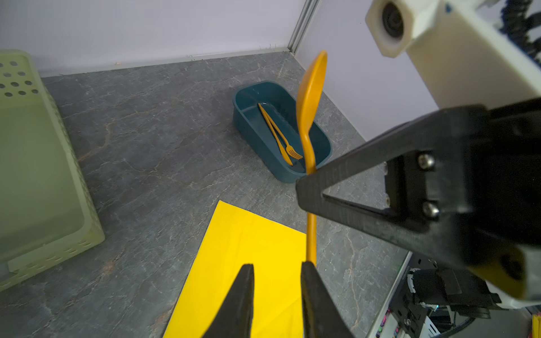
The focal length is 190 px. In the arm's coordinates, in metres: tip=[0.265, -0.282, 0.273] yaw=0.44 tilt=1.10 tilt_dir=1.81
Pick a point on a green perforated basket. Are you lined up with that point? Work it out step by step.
Green perforated basket: pixel (49, 222)
Where the gripper would land, going straight down: (213, 296)
Offset right in the image ≈ -0.235 m
Offset up in the image ≈ 0.082 m
Image right, in the arm's axes = (cos(yaw), sin(yaw)) = (cos(0.44), sin(0.44)) = (0.905, 0.426)
Image up, in the arm's axes = (-sin(yaw), cos(yaw)) = (-0.426, 0.905)
Move = offset right · image right + offset up · image up = -0.235 · (0.905, 0.426) + 0.082 · (-0.426, 0.905) = (-0.248, -0.026) m
Goal = tip + move = (0.265, -0.282) + (-0.248, -0.026) = (0.017, -0.308) m
Length of the move = √((-0.248)² + (-0.026)²) = 0.249 m
Lined up (within 0.02 m)? 0.249 ≥ 0.02, so no
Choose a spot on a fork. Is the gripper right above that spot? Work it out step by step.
Fork: pixel (290, 150)
Where the gripper would land, going straight down: (213, 296)
Offset right in the image ≈ 0.143 m
Offset up in the image ≈ 0.294 m
Image right, in the arm's axes = (cos(yaw), sin(yaw)) = (cos(0.44), sin(0.44)) = (0.905, 0.426)
Image up, in the arm's axes = (-sin(yaw), cos(yaw)) = (-0.426, 0.905)
Move = offset right · image right + offset up · image up = 0.143 · (0.905, 0.426) + 0.294 · (-0.426, 0.905) = (0.004, 0.327) m
Goal = tip + move = (0.265, -0.282) + (0.004, 0.327) = (0.269, 0.045) m
Length of the move = √(0.004² + 0.327²) = 0.327 m
Lined up (within 0.02 m)? 0.327 ≥ 0.02, so no
